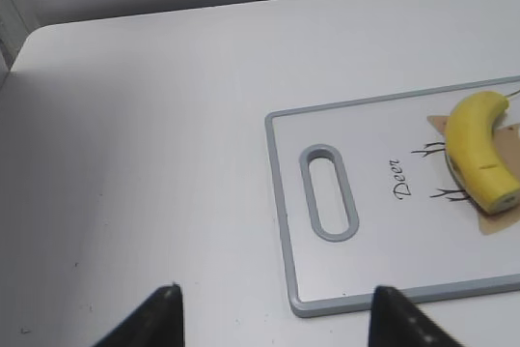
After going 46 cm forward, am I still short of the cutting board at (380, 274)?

No.

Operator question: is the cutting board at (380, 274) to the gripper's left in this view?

No.

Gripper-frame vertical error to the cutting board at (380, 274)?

Down: 11.1 cm.

